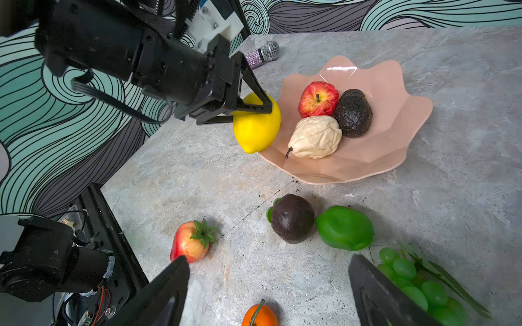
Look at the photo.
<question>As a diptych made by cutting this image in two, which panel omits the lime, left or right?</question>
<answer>Left</answer>
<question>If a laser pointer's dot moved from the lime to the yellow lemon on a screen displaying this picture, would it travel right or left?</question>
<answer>Left</answer>
